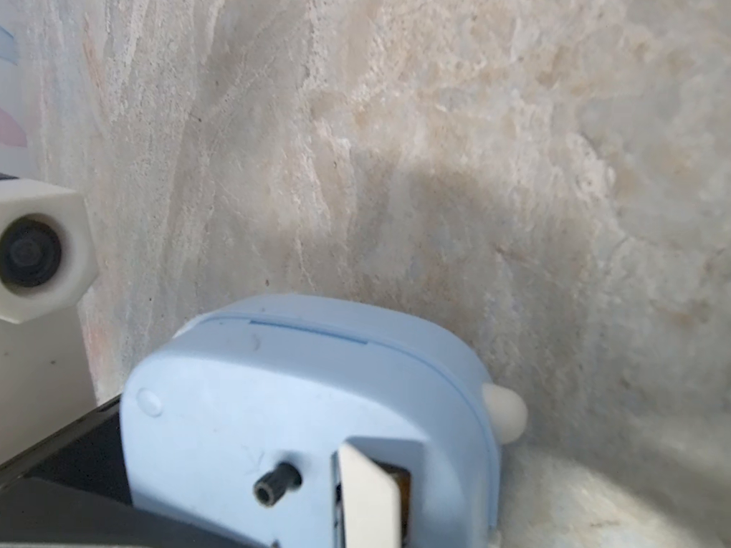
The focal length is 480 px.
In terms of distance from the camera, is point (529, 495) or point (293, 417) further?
point (529, 495)

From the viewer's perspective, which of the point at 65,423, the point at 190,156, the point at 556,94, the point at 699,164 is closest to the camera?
the point at 699,164

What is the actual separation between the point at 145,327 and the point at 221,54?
0.17 metres

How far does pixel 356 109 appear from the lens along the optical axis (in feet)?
0.51

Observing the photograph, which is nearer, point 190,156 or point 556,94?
point 556,94

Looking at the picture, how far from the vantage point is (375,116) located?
149 mm

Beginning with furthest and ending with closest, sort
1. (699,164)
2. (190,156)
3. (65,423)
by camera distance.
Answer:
(190,156), (65,423), (699,164)

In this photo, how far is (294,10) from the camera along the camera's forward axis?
0.17m

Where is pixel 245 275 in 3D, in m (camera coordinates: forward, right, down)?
(0.217, -0.051, 0.002)

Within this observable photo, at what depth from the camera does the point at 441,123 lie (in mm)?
131

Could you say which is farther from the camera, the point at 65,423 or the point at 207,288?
the point at 207,288

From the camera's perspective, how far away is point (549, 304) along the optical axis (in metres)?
0.11

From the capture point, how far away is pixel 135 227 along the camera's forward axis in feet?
1.01

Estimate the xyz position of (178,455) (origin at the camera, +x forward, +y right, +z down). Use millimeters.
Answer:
(113, -42, 39)

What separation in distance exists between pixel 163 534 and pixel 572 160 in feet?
0.41

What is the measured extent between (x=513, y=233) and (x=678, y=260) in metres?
0.04

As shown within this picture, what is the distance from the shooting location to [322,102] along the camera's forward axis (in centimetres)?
16.7

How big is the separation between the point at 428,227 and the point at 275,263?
81 millimetres

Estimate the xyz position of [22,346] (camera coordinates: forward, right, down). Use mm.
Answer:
(154, -101, 21)

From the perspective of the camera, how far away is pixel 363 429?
9.1cm

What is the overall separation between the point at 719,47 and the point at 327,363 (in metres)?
0.09

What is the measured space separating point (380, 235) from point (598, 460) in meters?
0.09

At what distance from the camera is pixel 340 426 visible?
0.09 meters
